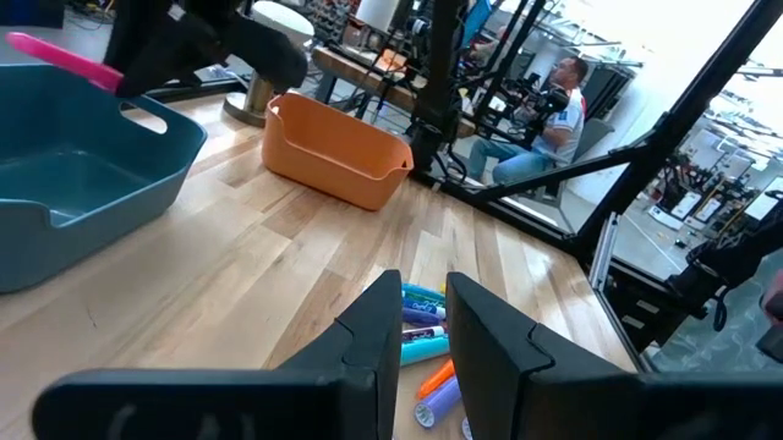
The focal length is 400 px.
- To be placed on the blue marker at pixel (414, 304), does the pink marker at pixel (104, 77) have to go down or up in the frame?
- Down
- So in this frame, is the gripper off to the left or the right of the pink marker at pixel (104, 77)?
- Right
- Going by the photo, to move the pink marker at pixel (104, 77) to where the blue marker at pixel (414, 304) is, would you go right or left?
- Right
